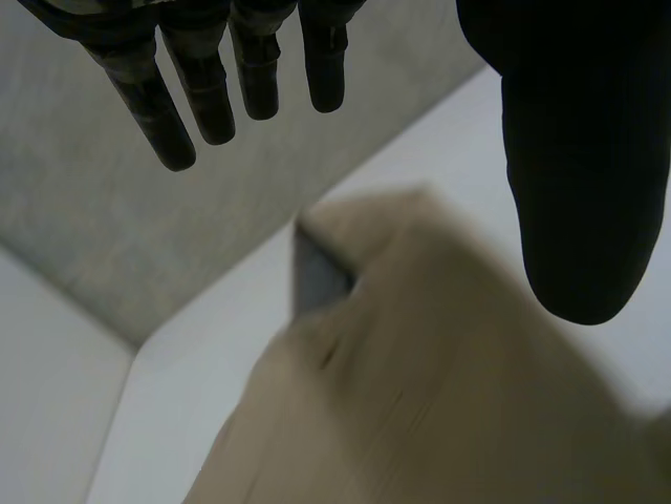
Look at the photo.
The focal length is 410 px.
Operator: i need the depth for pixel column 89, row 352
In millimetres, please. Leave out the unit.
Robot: 562
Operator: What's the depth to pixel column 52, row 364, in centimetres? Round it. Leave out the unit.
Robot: 49
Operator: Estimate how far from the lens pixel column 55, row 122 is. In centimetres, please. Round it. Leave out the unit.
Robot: 52
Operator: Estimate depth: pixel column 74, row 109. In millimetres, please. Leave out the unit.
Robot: 525
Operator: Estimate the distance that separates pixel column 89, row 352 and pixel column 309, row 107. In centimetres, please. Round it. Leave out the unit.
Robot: 46
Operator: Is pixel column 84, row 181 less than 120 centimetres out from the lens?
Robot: yep
